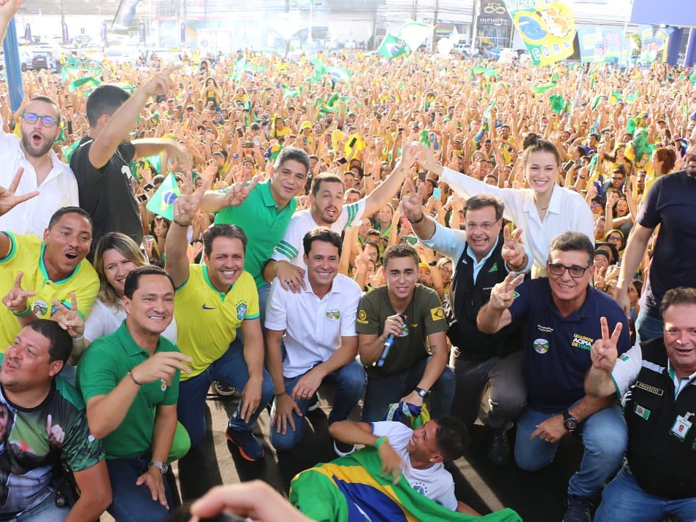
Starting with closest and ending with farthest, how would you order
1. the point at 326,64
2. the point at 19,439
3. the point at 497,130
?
the point at 19,439
the point at 497,130
the point at 326,64

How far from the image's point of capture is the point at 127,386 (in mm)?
2476

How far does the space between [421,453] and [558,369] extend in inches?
36.4

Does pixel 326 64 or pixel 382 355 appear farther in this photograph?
pixel 326 64

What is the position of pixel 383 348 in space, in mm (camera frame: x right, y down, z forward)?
(195, 488, 3599)

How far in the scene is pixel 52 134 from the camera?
3.23 meters

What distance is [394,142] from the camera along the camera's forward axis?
9409 mm

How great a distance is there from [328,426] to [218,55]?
89.6 ft

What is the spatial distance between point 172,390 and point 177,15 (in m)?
42.4

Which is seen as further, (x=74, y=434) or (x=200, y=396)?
(x=200, y=396)

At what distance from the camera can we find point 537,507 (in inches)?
127

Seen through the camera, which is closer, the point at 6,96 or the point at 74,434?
the point at 74,434

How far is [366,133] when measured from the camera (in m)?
10.8

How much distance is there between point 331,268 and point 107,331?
1.21m

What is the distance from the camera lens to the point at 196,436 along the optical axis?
355cm

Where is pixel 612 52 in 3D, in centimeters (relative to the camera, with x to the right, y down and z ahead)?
(792, -624, 1949)

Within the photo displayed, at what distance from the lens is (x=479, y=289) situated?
3601 mm

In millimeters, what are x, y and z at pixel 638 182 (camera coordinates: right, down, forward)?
(3127, -849, 7000)

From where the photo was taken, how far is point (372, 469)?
9.45ft

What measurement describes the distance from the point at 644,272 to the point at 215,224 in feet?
10.2

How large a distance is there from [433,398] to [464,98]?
12.0 metres

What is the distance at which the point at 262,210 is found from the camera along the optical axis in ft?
13.0

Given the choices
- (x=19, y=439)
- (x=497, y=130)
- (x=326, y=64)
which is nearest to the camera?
(x=19, y=439)
